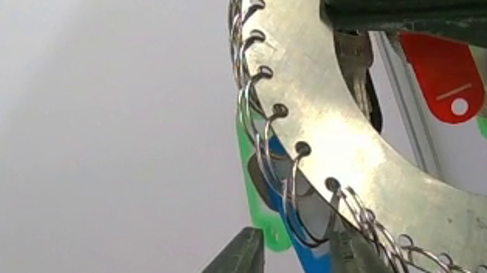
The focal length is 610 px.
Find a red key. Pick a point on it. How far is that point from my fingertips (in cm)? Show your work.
Where the fingertips would meet: pixel (292, 243), depth ≈ 14.9 cm
Red key: pixel (444, 62), depth ≈ 20.1 cm
Forward = object depth − fingertip depth = 20.1 − 14.9 = 5.2 cm
Right of the fingertips ≈ 4.9 cm
Down from the fingertips ≈ -5.4 cm
Distance = √(forward² + right² + down²) = √(5.2² + 4.9² + (-5.4)²) = 9.0 cm
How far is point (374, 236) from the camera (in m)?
0.14
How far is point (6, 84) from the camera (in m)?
0.64
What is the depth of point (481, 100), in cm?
20.7
